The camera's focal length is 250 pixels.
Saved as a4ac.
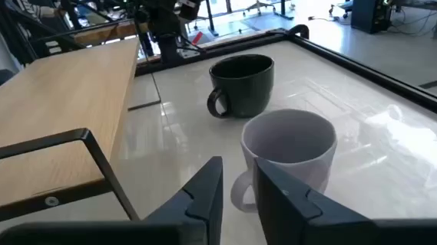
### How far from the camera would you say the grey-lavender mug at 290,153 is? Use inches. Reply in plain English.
Relative to the camera, the grey-lavender mug at 290,153 sits at a depth of 11.5 inches.

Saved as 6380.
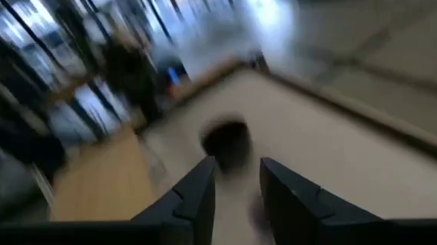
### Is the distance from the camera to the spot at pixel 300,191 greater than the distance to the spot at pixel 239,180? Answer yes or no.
no

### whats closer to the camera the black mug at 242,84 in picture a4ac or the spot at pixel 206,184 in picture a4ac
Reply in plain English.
Of the black mug at 242,84 in picture a4ac and the spot at pixel 206,184 in picture a4ac, the camera is closer to the spot at pixel 206,184 in picture a4ac.

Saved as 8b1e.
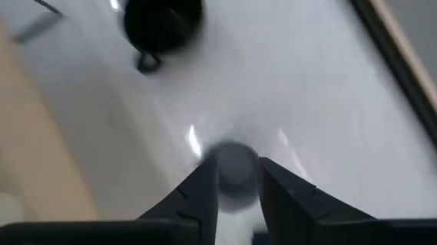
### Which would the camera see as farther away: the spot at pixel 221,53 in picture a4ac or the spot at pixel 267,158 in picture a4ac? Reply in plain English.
Of the spot at pixel 221,53 in picture a4ac and the spot at pixel 267,158 in picture a4ac, the one with the larger depth is the spot at pixel 221,53 in picture a4ac.

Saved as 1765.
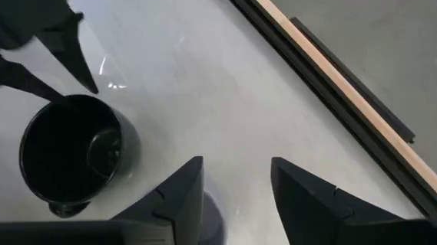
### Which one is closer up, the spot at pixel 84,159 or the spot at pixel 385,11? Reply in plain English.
In the comparison between the spot at pixel 84,159 and the spot at pixel 385,11, the closer to the camera is the spot at pixel 84,159.

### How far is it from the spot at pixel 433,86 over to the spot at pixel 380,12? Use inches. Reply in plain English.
The segment joining the spot at pixel 433,86 and the spot at pixel 380,12 has a length of 17.4 inches.

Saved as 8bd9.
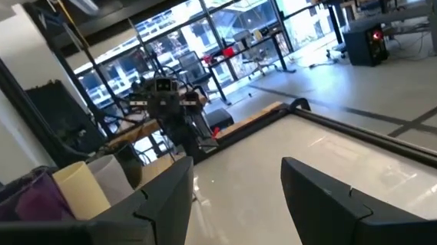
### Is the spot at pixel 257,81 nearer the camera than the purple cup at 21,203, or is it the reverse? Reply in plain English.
Comparing the spot at pixel 257,81 and the purple cup at 21,203, the smaller distance from the camera belongs to the purple cup at 21,203.

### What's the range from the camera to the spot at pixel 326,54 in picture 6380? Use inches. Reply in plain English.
Along the camera's viewing axis, the spot at pixel 326,54 in picture 6380 is 92.2 inches out.

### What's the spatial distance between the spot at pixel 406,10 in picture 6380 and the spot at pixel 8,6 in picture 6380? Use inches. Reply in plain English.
The distance of the spot at pixel 406,10 in picture 6380 from the spot at pixel 8,6 in picture 6380 is about 144.6 inches.

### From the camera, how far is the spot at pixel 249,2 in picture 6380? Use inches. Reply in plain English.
The camera sees the spot at pixel 249,2 in picture 6380 at a depth of 159.7 inches.

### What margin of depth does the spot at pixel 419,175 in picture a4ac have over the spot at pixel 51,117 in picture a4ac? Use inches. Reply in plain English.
Relative to the spot at pixel 51,117 in picture a4ac, the spot at pixel 419,175 in picture a4ac is further back by 1.8 inches.

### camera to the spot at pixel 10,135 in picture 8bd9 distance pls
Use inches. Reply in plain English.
The depth of the spot at pixel 10,135 in picture 8bd9 is 135.3 inches.

